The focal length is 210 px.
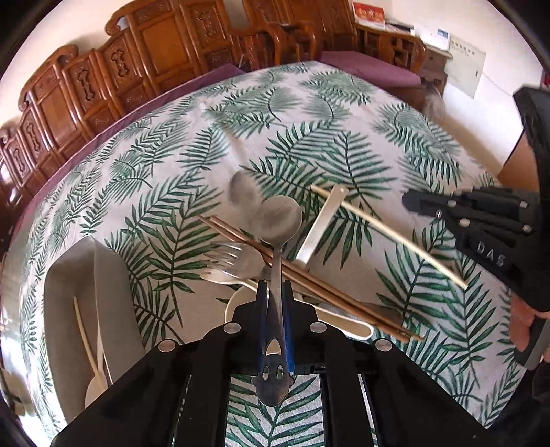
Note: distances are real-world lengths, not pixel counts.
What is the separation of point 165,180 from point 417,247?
0.304 metres

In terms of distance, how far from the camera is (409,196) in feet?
0.476

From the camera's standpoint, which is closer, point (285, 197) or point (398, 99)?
point (285, 197)

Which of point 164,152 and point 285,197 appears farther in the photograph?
point 164,152

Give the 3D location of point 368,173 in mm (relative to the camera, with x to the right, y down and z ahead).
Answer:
(106, -69, 216)

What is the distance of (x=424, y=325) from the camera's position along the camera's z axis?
13.2cm

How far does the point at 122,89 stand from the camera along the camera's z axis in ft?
2.175

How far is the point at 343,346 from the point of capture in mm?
66

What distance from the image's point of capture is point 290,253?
0.179m

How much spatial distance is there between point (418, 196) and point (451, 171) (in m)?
0.162

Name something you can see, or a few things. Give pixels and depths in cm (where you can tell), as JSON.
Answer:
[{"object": "shiny stainless-steel spoon", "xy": [280, 219], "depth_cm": 16.7}, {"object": "grey open tray", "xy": [68, 275]}, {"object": "white ceramic soup spoon", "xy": [322, 219], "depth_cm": 16.7}, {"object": "steel fork", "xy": [237, 258], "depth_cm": 15.6}]

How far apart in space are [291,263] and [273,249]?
0.058 ft

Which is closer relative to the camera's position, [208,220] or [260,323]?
[260,323]

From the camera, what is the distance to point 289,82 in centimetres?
37.0

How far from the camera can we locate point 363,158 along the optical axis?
22.8 centimetres

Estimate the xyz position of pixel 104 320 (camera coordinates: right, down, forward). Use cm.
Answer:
(-13.3, 6.7, 11.4)

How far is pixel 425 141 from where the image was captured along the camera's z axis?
24.1 centimetres

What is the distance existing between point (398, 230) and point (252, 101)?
32.7 cm
